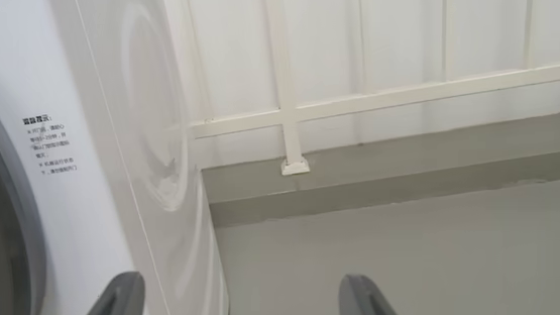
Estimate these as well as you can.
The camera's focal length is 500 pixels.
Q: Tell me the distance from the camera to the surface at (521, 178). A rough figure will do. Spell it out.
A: Four feet
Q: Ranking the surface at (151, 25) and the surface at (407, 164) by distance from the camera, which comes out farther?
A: The surface at (407, 164)
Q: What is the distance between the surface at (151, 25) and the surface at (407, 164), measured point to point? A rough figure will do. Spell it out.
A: Three feet
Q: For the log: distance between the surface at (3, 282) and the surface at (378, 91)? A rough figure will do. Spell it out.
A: Four feet
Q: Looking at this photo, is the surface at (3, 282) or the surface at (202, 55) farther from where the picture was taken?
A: The surface at (202, 55)
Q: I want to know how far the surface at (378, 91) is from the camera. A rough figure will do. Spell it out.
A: Five feet
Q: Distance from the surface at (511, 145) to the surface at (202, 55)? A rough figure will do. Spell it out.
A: Three feet
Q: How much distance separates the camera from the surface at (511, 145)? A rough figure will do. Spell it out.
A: Five feet
